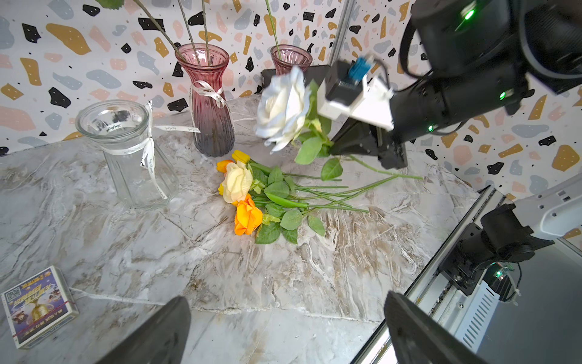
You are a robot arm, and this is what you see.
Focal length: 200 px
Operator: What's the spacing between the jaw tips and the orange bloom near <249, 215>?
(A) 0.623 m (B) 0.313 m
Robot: (B) 0.313 m
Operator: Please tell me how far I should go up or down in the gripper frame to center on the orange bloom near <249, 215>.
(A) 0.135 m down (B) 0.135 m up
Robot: (A) 0.135 m down
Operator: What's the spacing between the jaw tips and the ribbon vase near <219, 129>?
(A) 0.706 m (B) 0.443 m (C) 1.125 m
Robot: (B) 0.443 m
